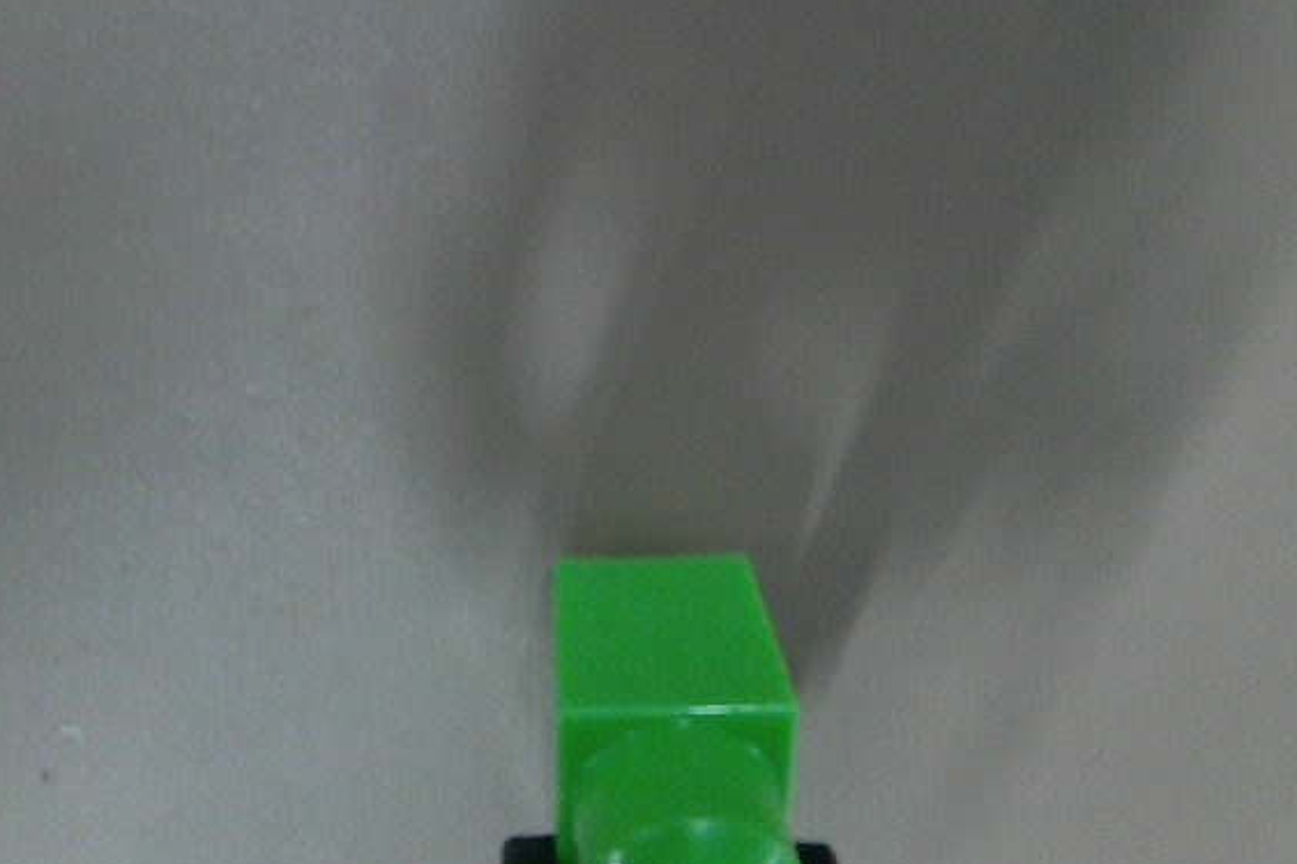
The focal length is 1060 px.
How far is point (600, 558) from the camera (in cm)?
17.3
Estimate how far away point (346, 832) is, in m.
0.19
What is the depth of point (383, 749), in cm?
18.2
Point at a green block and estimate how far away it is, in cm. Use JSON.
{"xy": [678, 706], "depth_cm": 12.8}
